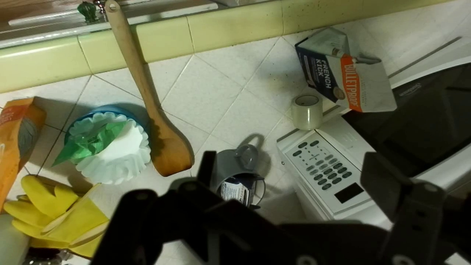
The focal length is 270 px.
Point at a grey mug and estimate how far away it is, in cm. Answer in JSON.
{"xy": [233, 160], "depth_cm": 50.1}
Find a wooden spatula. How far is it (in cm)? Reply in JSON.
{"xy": [159, 119], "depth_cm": 45.4}
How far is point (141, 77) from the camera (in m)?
0.407
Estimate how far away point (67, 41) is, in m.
0.372
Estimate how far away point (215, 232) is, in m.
0.093
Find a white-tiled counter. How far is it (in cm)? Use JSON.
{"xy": [220, 84], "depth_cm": 46.7}
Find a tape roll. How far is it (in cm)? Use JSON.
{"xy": [306, 115], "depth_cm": 50.4}
